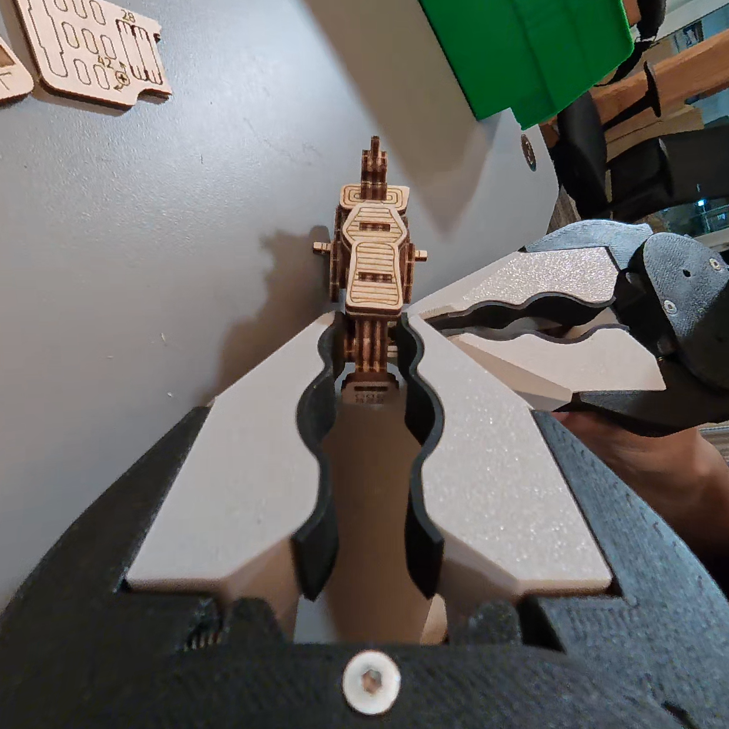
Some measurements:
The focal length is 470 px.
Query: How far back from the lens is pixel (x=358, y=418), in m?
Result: 0.177
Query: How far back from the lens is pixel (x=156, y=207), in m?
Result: 0.130
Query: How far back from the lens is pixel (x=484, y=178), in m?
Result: 0.329
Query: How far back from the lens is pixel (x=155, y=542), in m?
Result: 0.070
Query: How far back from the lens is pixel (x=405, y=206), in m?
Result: 0.162
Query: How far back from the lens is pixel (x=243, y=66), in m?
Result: 0.165
